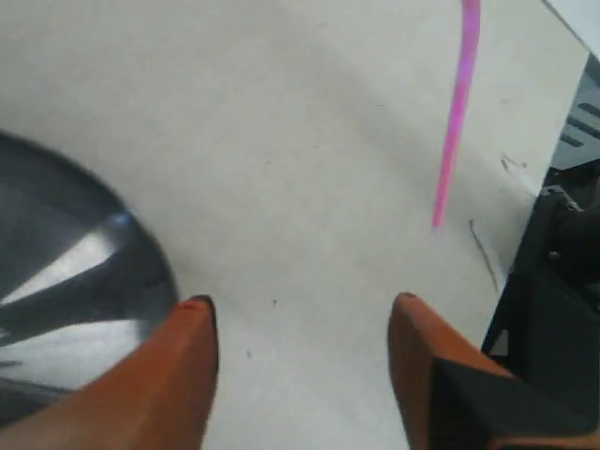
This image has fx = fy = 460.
If I'm looking through this camera, how far away is the point at (212, 266) (mm)? No need to be exact. -> 307
How far is the stick at (457, 122) from where the picture was taken (mm)? No need to be exact. -> 461
Give an estimate of the distance between the point at (437, 277) and the stick at (457, 122). (in mm) No need to be exact. -> 165
how far away is the point at (31, 69) from the point at (293, 232)
(in mm) No need to be exact. -> 203
Where along the depth axis is the point at (31, 69), counting from the camera (mm)? No need to be exact. -> 297
I'd like the distance from the camera to the point at (293, 232). (in mm) No need to be exact. -> 342
Could you estimate how far the point at (257, 132) is from the camera (mm)? No need to be exact. -> 355
